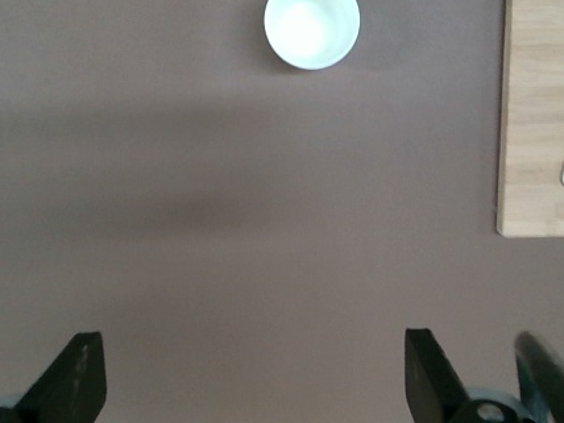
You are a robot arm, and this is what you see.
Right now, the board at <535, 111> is 417 mm from the gripper tips.
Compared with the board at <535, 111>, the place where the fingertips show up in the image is lower.
